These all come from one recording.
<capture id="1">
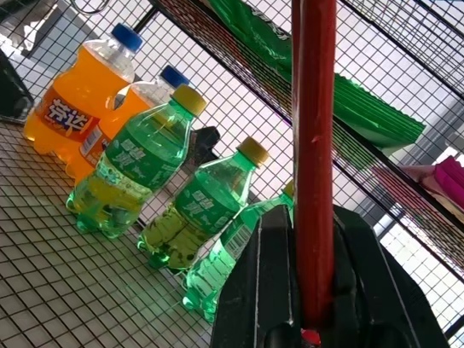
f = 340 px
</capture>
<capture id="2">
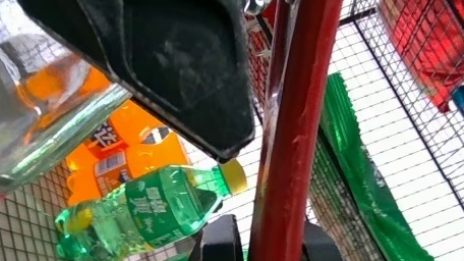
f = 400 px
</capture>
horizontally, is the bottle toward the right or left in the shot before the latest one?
left
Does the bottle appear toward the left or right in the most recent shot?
left
